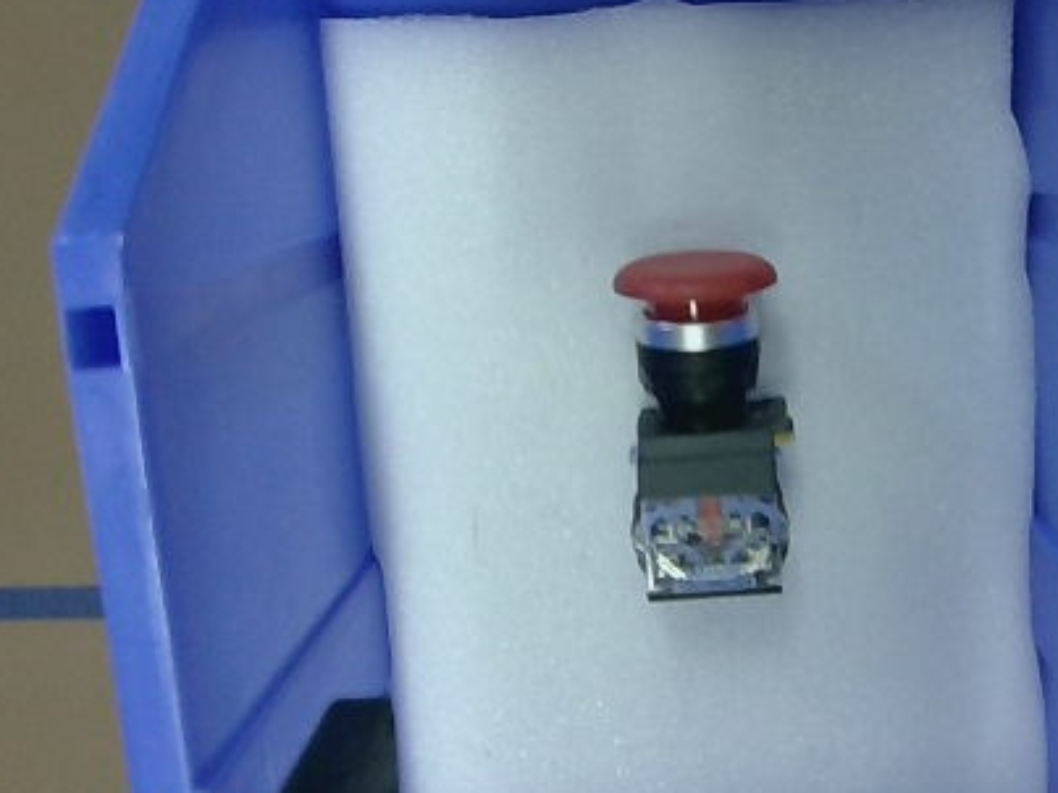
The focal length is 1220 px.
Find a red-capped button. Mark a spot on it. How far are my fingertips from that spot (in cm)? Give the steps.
Where the fingertips would meet: pixel (778, 719), depth ≈ 16.0 cm
Red-capped button: pixel (681, 284), depth ≈ 27.3 cm
Ahead = object depth - fingertip depth = 27.3 - 16.0 = 11.3 cm
Right of the fingertips ≈ -1.3 cm
Down from the fingertips ≈ -5.7 cm
Straight-line distance = sqrt(ahead^2 + right^2 + down^2) = sqrt(11.3^2 + (-1.3)^2 + (-5.7)^2) = 12.7 cm
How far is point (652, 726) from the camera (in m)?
0.32
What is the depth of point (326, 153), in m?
0.30
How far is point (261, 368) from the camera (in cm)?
25.7
